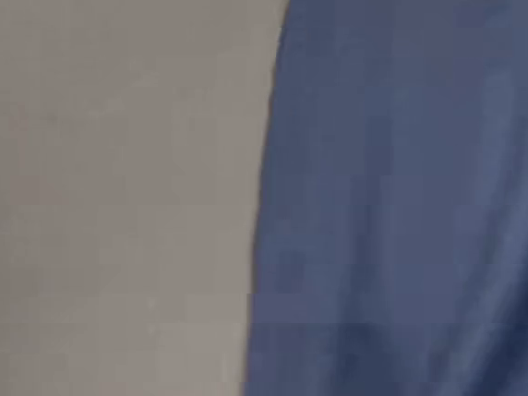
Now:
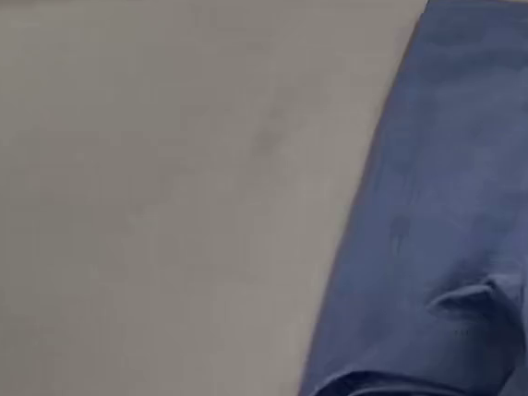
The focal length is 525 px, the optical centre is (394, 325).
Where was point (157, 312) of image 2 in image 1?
[192, 55]
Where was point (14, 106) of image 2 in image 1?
out of view
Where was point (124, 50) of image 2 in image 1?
out of view
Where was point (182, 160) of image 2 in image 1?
out of view
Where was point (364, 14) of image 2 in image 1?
out of view
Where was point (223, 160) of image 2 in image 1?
out of view
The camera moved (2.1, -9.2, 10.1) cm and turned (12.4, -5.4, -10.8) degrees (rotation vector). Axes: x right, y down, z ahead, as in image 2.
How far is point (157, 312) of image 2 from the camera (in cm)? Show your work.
Match in image 1: (192, 55)
Lens distortion: too large to triangulate
Estimated depth ≈ 15.8 cm
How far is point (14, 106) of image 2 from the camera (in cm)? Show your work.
Match in image 1: out of view, so can't triangulate
Estimated depth ≈ 23.3 cm
